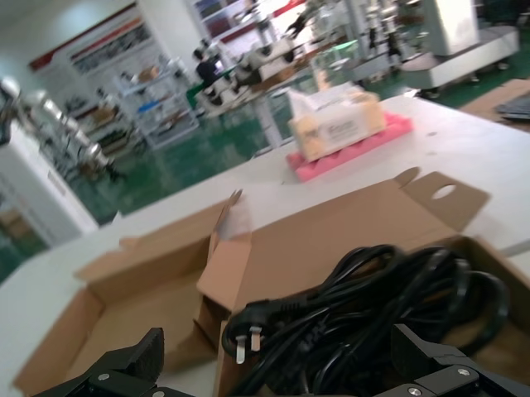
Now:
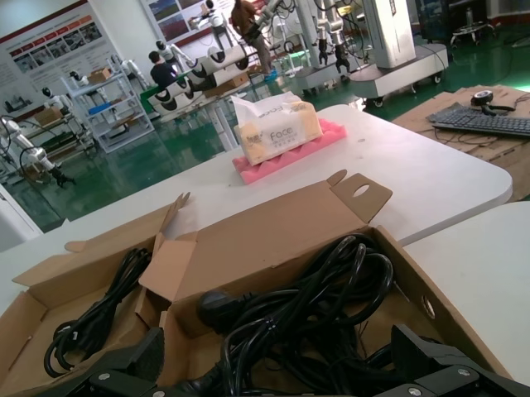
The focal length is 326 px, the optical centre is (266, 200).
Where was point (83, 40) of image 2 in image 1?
[134, 40]
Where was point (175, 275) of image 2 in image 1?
[232, 279]
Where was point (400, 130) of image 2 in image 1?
[478, 121]
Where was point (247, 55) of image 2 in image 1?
[292, 48]
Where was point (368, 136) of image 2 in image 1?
[441, 129]
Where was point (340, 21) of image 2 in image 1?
[393, 8]
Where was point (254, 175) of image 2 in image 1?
[311, 172]
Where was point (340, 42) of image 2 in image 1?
[393, 30]
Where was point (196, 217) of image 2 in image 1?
[249, 216]
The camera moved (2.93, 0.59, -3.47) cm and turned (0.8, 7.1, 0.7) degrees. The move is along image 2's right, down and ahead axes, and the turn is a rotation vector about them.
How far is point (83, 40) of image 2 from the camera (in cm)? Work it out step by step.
In image 1: (134, 40)
Lens distortion: small
Corrected for the turn = (134, 40) rotated by (-0.8, -7.1, -0.7) degrees = (83, 38)
Parallax in y = 38 − 40 = -2 px, too small to triangulate
Depth ≈ 590.6 cm
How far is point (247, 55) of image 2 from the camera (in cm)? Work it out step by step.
In image 1: (292, 48)
Lens distortion: small
Corrected for the turn = (292, 48) rotated by (-0.8, -7.1, -0.7) degrees = (250, 54)
Parallax in x = 250 − 247 = 3 px, too small to triangulate
Depth ≈ 194.3 cm
